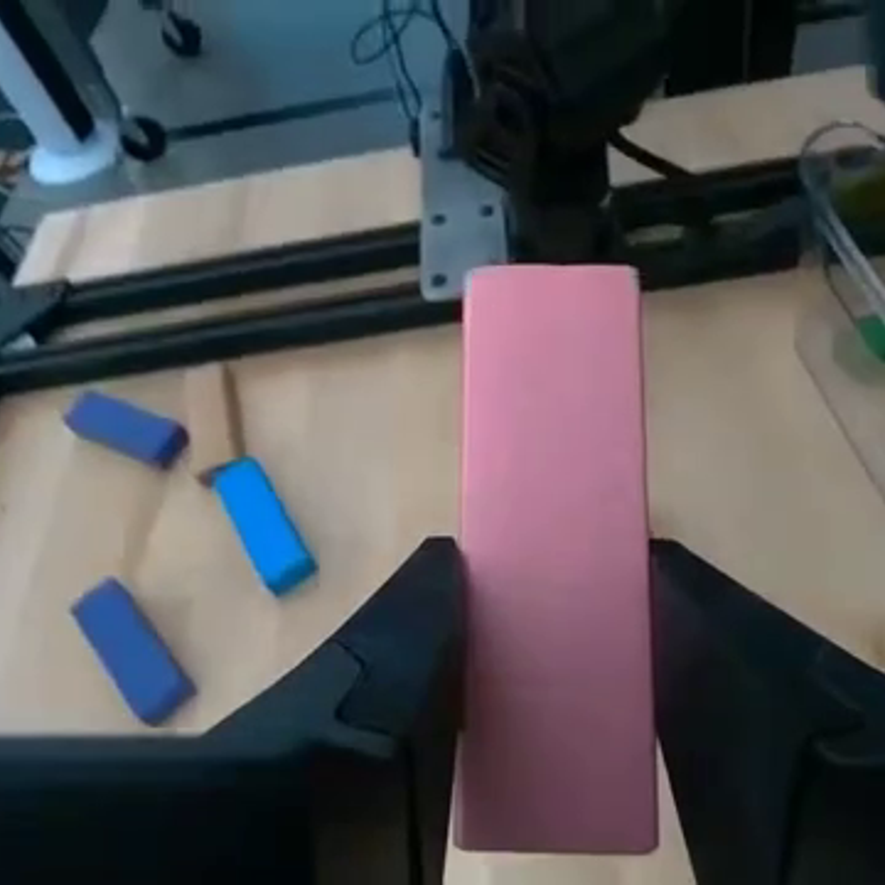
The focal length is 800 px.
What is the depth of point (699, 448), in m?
0.389
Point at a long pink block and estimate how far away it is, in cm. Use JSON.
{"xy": [551, 492], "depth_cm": 10.1}
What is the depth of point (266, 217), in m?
0.557
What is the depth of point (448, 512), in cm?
39.4
